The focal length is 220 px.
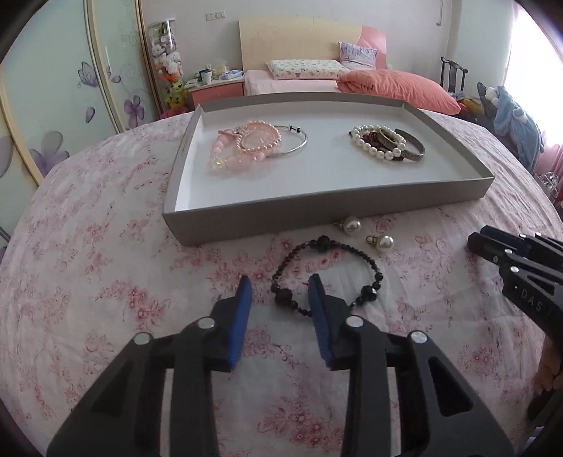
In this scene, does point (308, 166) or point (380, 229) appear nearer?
point (380, 229)

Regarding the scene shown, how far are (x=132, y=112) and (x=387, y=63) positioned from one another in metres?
2.50

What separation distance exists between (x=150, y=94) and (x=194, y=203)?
2.07m

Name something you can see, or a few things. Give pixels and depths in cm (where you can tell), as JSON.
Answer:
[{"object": "black bead bracelet", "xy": [378, 276]}, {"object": "metal cuff", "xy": [412, 150]}, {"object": "white pearl bracelet", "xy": [373, 150]}, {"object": "grey tray", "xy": [316, 210], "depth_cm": 13.6}]

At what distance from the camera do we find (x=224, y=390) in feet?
0.29

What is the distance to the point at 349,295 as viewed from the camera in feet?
0.40

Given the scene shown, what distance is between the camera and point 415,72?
175.1 cm

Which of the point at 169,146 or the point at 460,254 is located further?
the point at 169,146

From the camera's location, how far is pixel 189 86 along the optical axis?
1.37 meters

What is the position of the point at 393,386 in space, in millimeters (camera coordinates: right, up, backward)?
(61, -87, -84)

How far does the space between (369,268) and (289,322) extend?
0.201ft

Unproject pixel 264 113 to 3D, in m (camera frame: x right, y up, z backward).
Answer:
(-0.022, 0.154, -0.261)

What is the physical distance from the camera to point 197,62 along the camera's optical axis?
144.0 centimetres

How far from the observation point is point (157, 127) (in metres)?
0.28

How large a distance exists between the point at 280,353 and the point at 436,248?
0.449 feet

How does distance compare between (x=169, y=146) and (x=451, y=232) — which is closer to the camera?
(x=451, y=232)

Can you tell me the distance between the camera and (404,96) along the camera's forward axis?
0.86 meters

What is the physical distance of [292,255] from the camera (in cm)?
13.8
